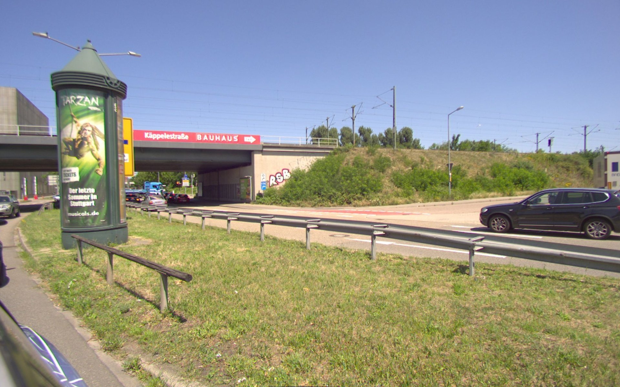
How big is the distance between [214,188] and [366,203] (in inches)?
1186

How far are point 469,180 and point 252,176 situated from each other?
25.3m

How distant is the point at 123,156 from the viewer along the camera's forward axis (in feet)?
28.9

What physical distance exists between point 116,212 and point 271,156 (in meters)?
29.8

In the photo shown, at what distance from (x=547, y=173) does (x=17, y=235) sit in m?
59.2

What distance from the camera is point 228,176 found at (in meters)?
45.8

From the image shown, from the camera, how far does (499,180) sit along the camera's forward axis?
3998 cm

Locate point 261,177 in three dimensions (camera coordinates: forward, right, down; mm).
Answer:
(36418, -4909, -1623)

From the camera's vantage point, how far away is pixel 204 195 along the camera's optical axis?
5797cm

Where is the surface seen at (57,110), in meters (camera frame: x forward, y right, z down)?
(8.25, -6.34, -2.05)

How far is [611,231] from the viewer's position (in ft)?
33.4

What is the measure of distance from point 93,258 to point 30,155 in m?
32.8

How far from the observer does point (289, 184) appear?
35260 mm

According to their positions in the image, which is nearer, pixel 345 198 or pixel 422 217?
pixel 422 217

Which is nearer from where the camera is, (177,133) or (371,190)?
(371,190)

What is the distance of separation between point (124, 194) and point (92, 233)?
1.32 meters

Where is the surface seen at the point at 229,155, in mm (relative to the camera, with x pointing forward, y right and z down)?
(38031, -8934, -4276)

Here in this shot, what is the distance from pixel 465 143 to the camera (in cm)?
6289

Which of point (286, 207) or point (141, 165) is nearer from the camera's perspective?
point (286, 207)

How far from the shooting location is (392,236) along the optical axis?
6943 mm

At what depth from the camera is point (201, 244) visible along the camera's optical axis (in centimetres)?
901

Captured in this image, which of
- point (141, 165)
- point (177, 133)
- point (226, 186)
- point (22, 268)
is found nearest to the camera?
point (22, 268)

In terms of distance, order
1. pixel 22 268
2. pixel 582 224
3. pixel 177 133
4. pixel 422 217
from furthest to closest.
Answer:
1. pixel 177 133
2. pixel 422 217
3. pixel 582 224
4. pixel 22 268
